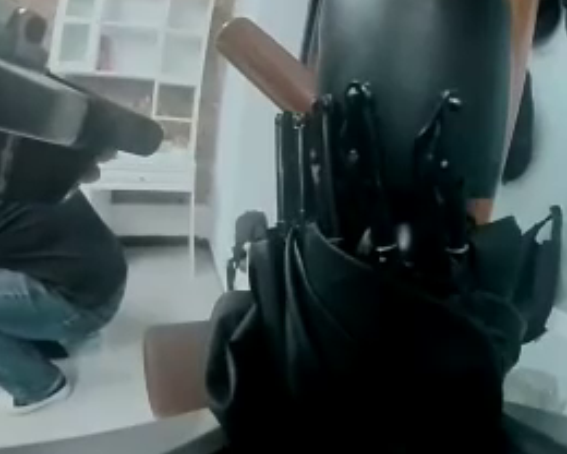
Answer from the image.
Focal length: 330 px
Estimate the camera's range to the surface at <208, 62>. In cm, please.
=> 231.4cm.
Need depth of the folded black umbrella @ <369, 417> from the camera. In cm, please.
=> 7.3cm.
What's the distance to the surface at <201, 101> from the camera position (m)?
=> 2.388m.
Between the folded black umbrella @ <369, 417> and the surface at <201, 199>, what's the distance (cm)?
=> 262.2cm.
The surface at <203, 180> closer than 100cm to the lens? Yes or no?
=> No.
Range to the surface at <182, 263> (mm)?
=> 2509mm.
